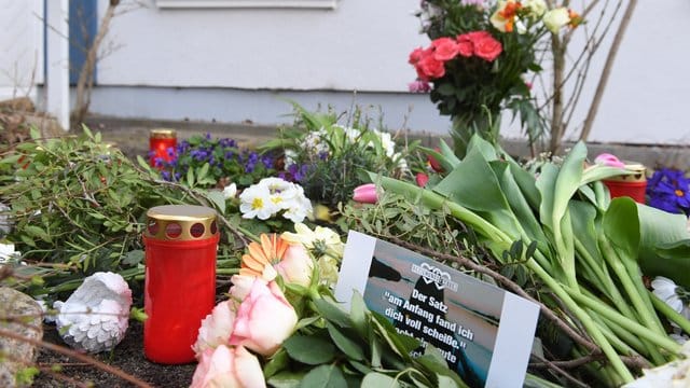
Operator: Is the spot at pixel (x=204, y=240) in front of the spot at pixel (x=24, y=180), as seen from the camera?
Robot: yep
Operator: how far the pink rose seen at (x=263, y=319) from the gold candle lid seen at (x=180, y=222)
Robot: The distance is about 157mm.
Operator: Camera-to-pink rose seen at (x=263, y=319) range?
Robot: Maybe 806mm.
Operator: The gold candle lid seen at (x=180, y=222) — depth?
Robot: It's 922mm away.
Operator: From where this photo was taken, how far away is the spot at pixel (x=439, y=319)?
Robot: Depth: 848mm.
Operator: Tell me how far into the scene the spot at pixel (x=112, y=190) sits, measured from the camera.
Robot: About 1132mm.
